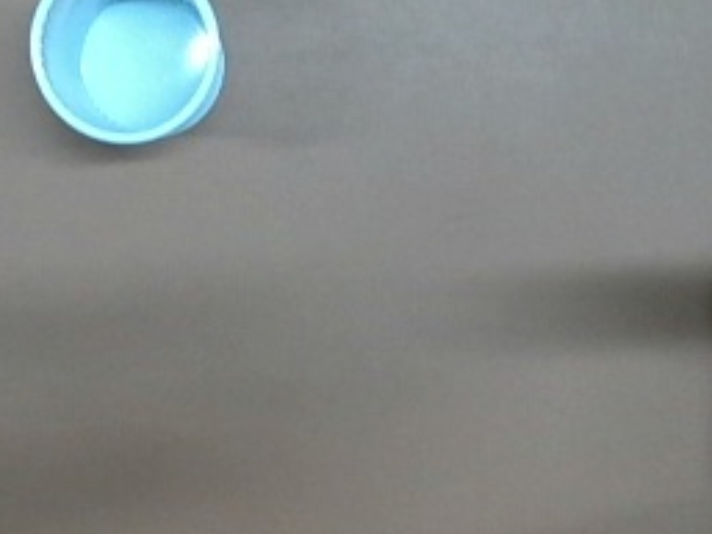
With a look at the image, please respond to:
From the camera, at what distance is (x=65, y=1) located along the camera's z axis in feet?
1.70

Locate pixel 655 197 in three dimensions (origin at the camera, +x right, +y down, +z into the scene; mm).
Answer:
(168, -38, 629)

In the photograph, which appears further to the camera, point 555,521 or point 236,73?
point 555,521

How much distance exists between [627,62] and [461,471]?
0.25m

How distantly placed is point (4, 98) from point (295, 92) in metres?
0.16

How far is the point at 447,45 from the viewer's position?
0.61m

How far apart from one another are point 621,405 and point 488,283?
4.28 inches

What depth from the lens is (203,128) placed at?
607 mm

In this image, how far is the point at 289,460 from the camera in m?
0.64

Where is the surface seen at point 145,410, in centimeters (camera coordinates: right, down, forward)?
(-12.5, 8.6, 62.6)

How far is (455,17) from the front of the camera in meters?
0.61

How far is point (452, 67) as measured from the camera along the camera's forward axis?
24.12 inches

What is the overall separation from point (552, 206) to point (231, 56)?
201 millimetres

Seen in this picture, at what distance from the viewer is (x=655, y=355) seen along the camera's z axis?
0.64 meters

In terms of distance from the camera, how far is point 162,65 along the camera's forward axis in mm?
593

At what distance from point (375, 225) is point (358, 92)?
0.247ft

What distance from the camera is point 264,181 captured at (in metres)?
0.61

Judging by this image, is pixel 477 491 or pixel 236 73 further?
pixel 477 491

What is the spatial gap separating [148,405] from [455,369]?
18.3 centimetres

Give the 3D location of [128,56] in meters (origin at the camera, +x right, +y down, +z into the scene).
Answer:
(-0.126, -0.116, 0.592)
